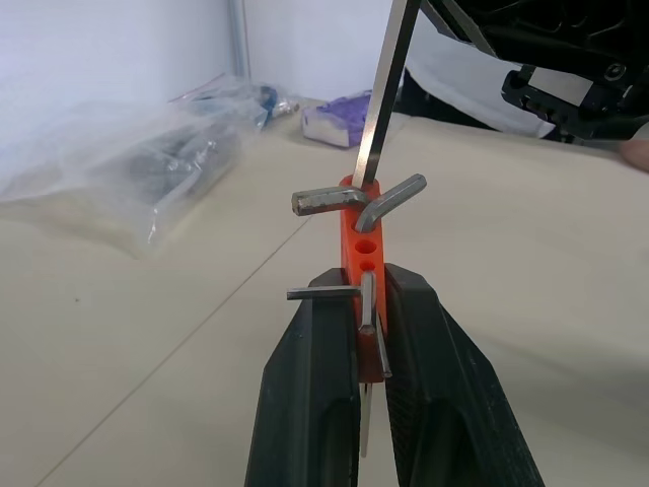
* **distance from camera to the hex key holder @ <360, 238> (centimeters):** 8.4
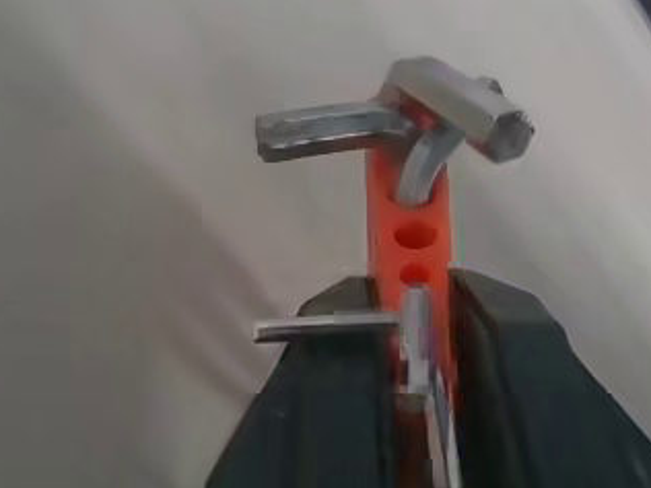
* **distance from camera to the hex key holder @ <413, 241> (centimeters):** 9.9
